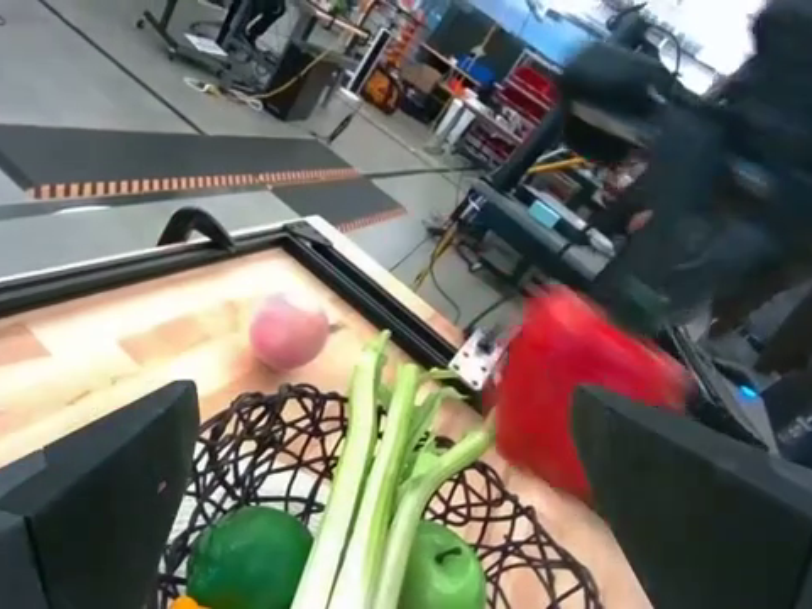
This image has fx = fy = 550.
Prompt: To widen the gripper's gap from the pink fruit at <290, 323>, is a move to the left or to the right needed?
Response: right

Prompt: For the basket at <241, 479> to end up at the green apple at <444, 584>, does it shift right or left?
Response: right

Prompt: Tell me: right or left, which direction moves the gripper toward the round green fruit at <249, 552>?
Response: left

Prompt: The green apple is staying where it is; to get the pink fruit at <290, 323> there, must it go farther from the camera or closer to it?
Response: closer

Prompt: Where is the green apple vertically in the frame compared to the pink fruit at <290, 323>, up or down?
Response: down

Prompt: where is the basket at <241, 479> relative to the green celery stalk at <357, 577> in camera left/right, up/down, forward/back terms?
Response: left: 75 mm; up: 22 mm; forward: 92 mm

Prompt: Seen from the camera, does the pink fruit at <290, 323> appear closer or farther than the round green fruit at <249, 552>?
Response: farther

